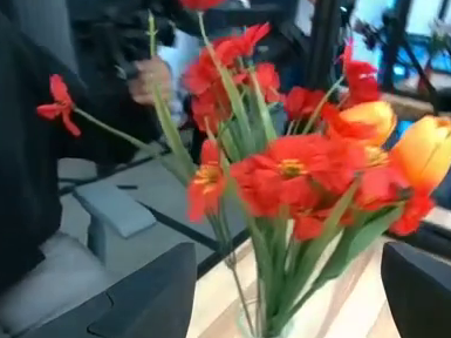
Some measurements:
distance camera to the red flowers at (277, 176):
20.0 cm
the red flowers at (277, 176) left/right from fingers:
left by 0.3 cm
